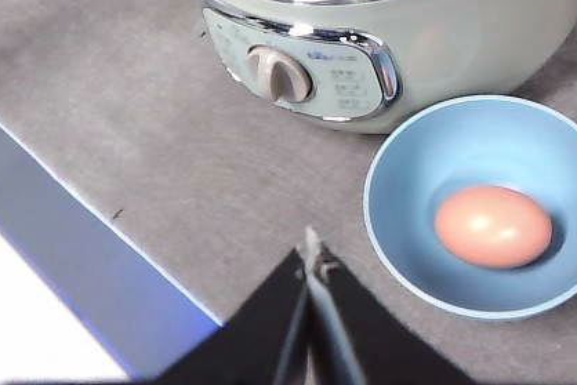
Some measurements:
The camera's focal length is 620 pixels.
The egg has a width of 5.8 cm.
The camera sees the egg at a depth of 32.0 cm.
